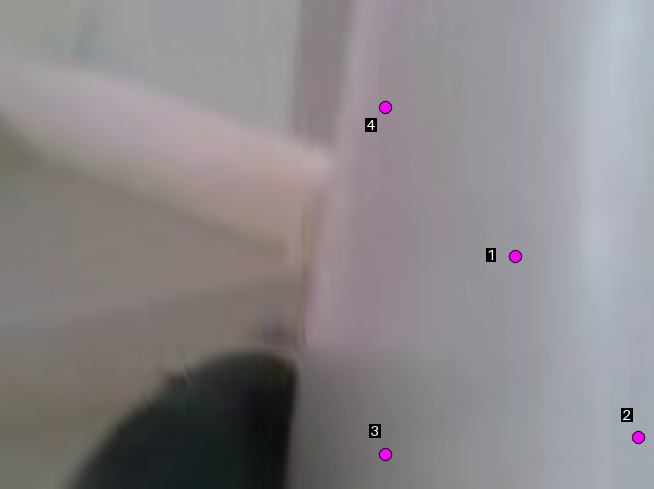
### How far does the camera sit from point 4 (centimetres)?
Estimated at 9.4 centimeters.

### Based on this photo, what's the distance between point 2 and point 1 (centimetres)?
My estimate is 1.8 centimeters.

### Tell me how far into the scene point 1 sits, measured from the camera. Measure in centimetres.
That's 7.9 centimeters.

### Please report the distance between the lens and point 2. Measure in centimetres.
Roughly 7.5 centimeters.

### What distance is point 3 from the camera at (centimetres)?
Maybe 7.7 centimeters.

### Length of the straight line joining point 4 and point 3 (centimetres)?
Close to 3.4 centimeters.

